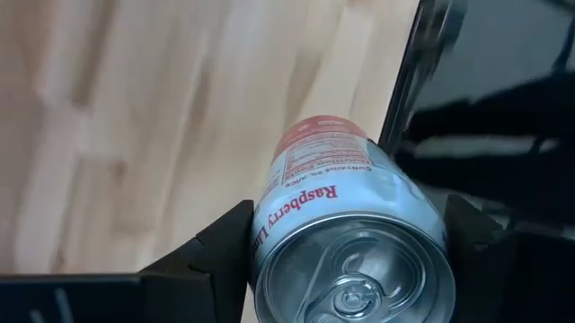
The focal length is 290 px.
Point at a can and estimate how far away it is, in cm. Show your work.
Location: (346, 234)
Edges: (253, 218), (442, 218)
Span in pixels = 442 - 253 = 189 px
Physical span: about 5.2 cm
Depth = focal length * physical span / span in pixels = 290 * 5.2 / 189 = 8.0 cm
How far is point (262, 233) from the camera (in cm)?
8.0
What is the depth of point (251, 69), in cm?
31.6
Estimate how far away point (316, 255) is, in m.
0.076
